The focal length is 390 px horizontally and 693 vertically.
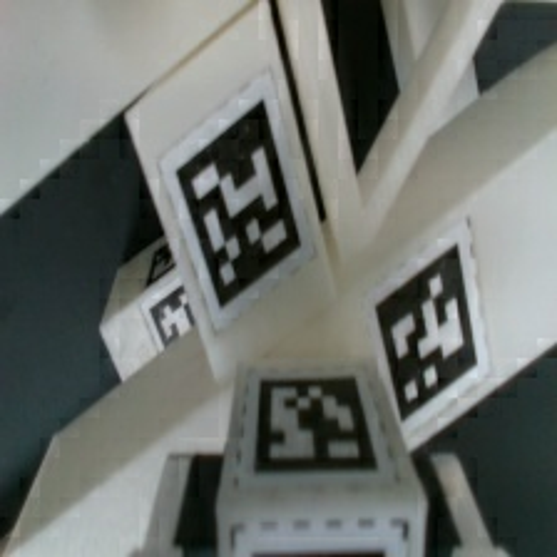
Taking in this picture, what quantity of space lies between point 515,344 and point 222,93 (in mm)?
79

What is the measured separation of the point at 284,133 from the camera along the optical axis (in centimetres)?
8.3

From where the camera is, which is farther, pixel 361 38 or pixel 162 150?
pixel 361 38

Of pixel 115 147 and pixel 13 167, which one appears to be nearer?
pixel 13 167

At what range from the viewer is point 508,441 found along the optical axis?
0.22 meters

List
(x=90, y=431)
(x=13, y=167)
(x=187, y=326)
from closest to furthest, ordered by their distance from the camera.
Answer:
(x=13, y=167)
(x=90, y=431)
(x=187, y=326)

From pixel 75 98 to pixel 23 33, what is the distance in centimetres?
1.1

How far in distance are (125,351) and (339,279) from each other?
0.357 feet

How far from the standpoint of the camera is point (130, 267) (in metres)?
0.19

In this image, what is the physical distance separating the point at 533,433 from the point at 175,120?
22.1cm

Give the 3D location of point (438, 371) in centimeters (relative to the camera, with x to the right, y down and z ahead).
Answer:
(3.9, 1.4, 9.9)

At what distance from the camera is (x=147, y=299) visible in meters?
0.16

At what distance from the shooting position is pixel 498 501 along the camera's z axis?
226 millimetres

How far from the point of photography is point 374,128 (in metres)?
0.19

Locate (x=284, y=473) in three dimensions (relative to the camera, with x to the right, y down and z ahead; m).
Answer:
(0.000, 0.018, 0.061)

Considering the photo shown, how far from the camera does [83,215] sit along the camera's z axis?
184 millimetres

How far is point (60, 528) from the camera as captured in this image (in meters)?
0.10

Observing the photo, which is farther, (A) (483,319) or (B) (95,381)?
(B) (95,381)

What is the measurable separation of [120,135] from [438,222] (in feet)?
0.47

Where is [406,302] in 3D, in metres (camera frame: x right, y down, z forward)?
(0.030, 0.004, 0.094)

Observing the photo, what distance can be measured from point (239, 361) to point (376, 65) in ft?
0.40

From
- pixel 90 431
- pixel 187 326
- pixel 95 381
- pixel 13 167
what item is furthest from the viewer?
pixel 95 381

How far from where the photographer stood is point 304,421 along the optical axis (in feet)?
0.23
